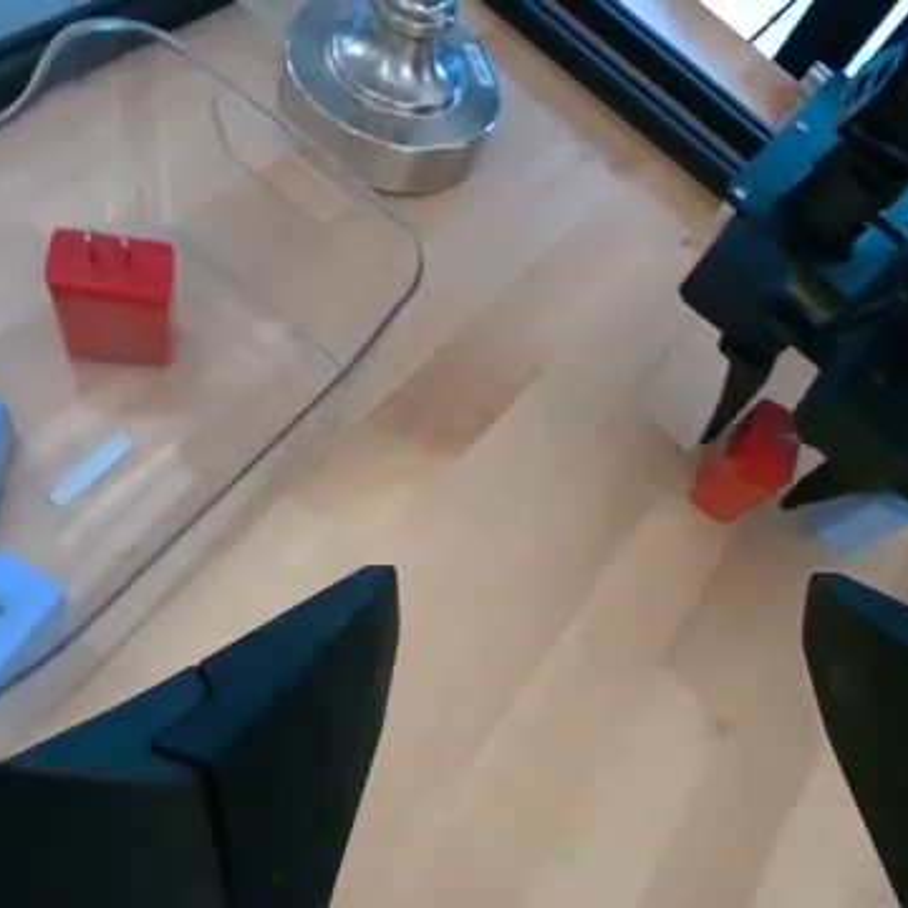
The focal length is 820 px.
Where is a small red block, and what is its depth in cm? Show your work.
Location: (747, 467)
Edge pixels: (725, 440), (775, 493)
Apparent span = √((775 - 725)² + (493 - 440)²) = 73 px
True span ≈ 3.7 cm
Distance = focal length × true span / apparent span = 820 × 3.7 / 73 = 41.6 cm
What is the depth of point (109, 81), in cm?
43.5
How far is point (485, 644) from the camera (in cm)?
37.6
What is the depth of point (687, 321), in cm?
50.4
